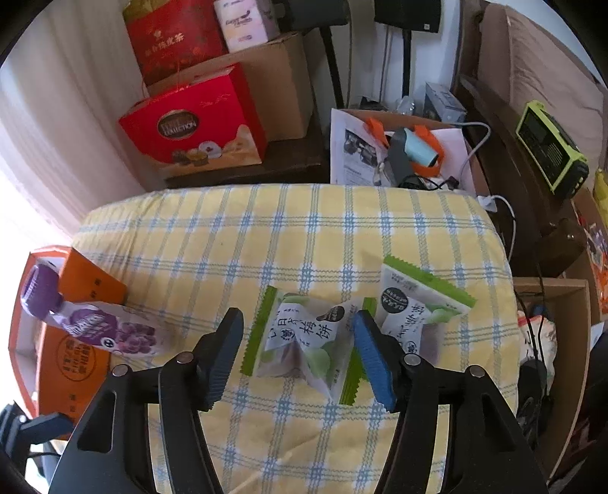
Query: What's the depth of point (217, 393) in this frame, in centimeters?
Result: about 7.2 cm
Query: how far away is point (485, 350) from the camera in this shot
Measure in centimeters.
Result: about 11.3 cm
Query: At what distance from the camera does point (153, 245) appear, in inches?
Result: about 8.3 in
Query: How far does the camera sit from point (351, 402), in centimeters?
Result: about 9.7 cm
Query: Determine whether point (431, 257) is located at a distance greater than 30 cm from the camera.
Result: no
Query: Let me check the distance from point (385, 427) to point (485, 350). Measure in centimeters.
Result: about 8.6 cm
